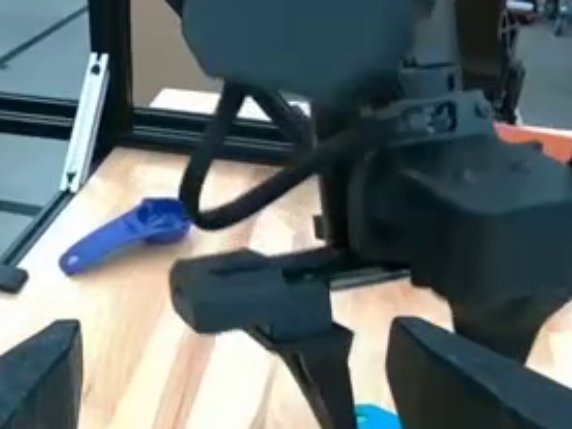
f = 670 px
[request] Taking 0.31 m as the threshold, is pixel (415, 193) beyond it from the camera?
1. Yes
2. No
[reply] 2
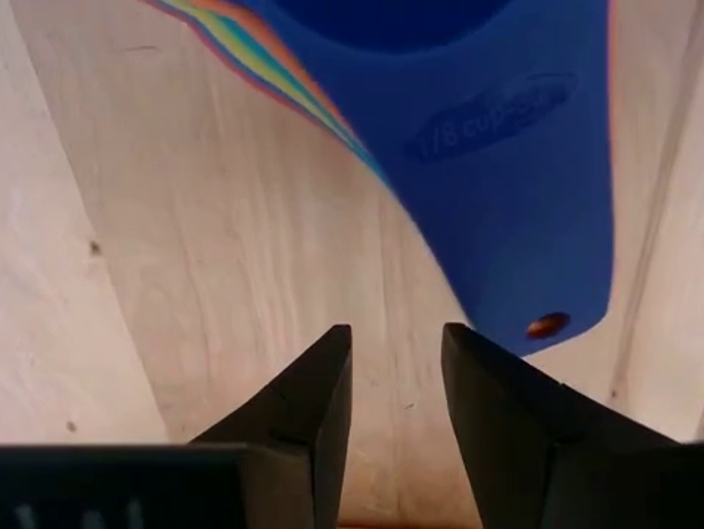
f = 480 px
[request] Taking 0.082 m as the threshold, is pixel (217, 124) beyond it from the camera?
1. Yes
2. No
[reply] 1
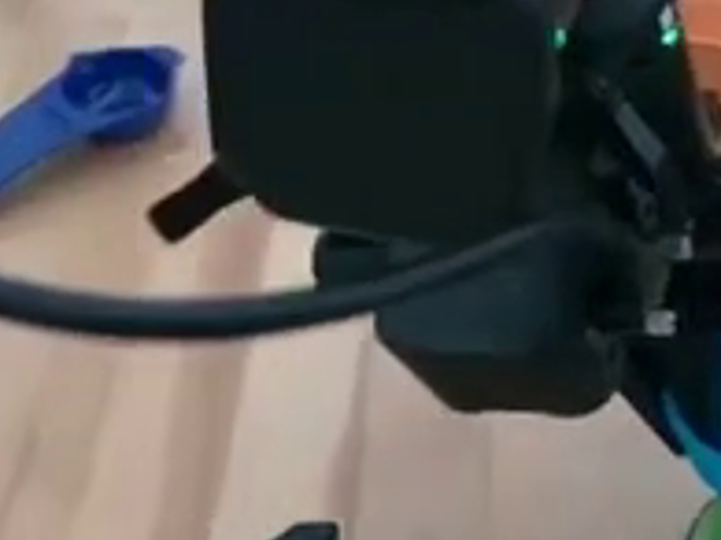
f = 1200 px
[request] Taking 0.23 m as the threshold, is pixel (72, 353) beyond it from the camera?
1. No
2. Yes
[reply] 2
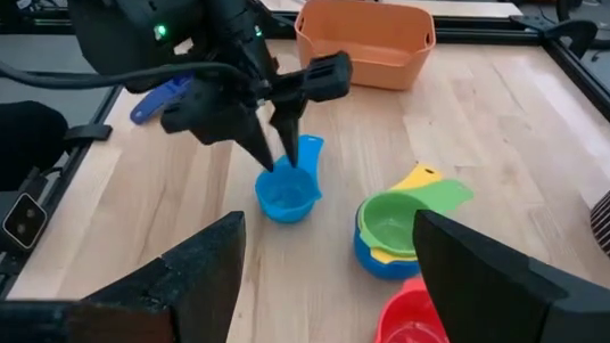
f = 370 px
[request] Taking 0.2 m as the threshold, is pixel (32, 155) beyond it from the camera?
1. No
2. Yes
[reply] 2
